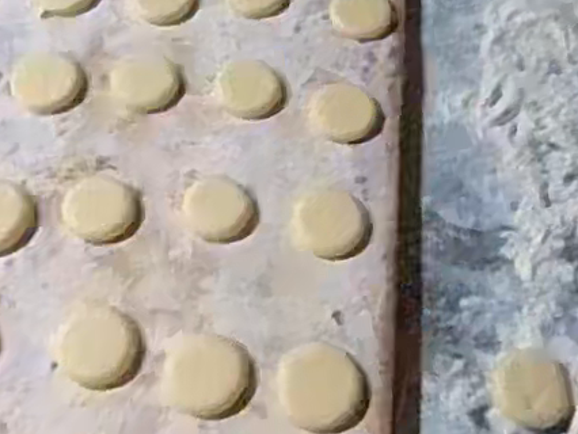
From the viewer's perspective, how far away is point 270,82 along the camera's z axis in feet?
1.965

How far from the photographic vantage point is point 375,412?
1.666 ft

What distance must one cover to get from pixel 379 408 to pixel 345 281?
8.3cm

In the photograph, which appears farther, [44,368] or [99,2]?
[99,2]

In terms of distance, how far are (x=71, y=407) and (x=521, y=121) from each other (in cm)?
38.6

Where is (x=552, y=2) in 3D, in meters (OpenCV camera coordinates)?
(0.229, -0.186, 0.663)

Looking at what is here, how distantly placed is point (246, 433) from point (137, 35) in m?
0.311

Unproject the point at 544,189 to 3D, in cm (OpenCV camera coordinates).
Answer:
(19.1, -2.2, 59.1)

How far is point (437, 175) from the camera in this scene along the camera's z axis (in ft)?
1.968

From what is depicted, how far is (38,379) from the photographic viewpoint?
1.670ft

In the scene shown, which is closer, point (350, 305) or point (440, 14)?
point (350, 305)

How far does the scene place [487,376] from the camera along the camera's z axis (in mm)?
540

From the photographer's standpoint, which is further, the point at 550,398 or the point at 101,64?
the point at 101,64

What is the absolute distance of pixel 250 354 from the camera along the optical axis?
52.1cm

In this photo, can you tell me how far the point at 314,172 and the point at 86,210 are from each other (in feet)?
0.531

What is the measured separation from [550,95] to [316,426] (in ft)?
1.045

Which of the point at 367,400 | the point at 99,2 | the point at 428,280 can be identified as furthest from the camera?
the point at 99,2

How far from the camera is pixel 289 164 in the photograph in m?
0.569

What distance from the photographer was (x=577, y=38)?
2.122 ft

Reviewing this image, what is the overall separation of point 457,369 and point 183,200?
21.9 centimetres

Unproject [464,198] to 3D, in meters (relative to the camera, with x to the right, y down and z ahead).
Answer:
(0.131, -0.015, 0.590)

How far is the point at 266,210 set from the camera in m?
0.556

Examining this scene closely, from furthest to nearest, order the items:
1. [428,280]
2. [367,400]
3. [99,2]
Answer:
[99,2] > [428,280] > [367,400]
